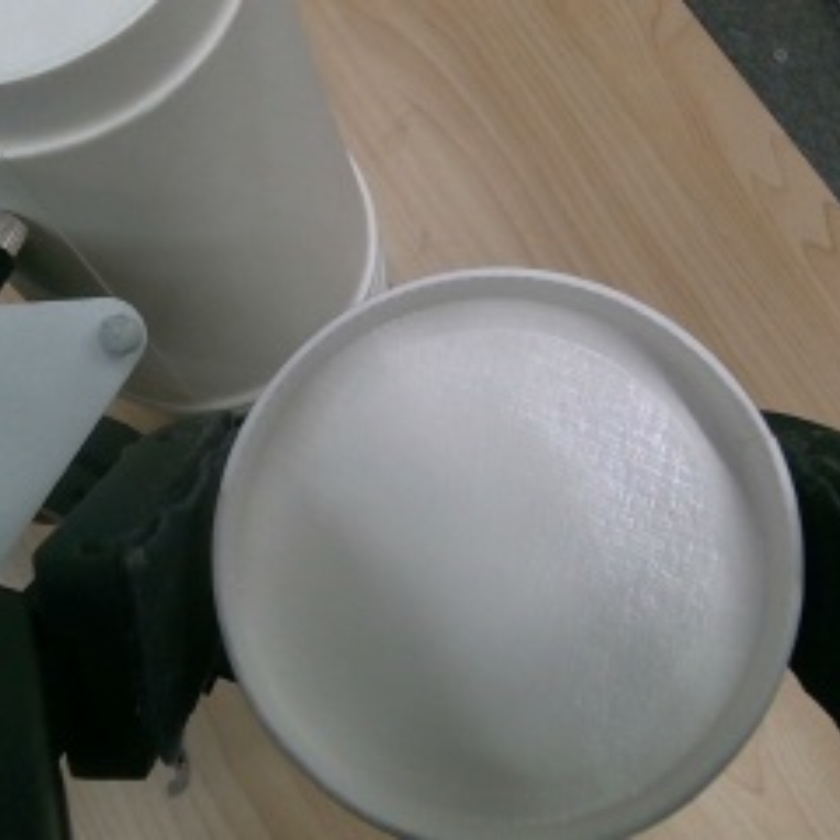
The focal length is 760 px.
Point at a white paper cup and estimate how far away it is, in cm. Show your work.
Pixel: (512, 547)
Edge pixels: (215, 554), (799, 554)
Apparent size = 799 - 215 = 584 px
Physical size ~ 6.0 cm
Depth = focal length * physical size / apparent size = 760 * 6.0 / 584 = 7.8 cm
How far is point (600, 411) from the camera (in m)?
0.08
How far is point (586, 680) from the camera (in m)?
0.08
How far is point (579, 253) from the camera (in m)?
0.34
